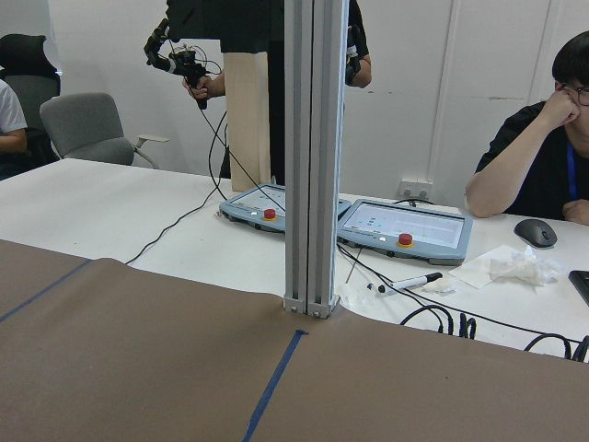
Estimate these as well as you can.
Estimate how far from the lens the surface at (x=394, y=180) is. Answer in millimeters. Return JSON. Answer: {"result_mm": 2444}
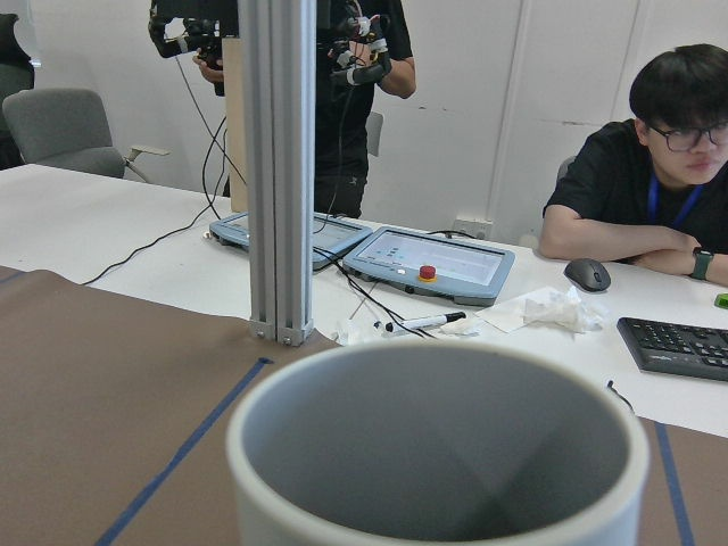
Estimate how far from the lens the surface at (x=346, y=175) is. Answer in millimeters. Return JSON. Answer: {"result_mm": 1540}
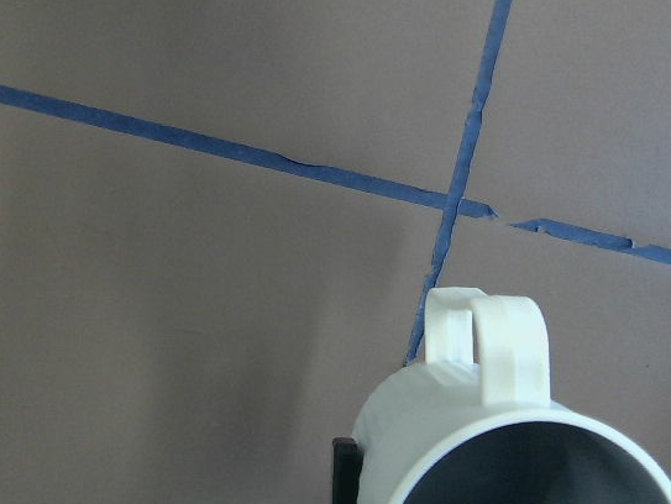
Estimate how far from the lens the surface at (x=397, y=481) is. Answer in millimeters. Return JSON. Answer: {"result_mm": 157}
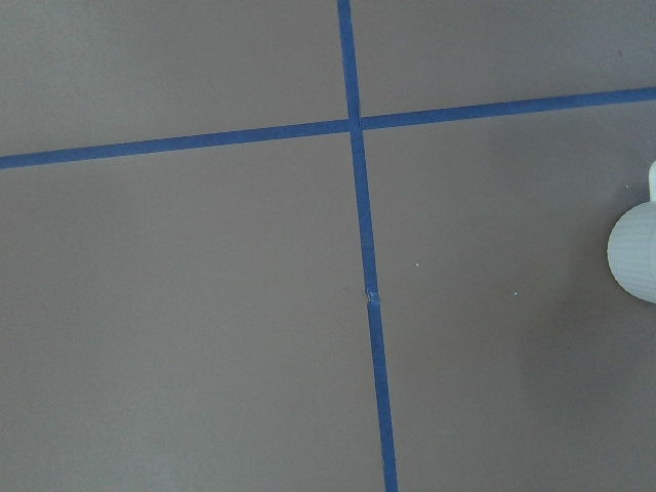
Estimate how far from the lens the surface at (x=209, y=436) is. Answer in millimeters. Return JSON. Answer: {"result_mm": 383}
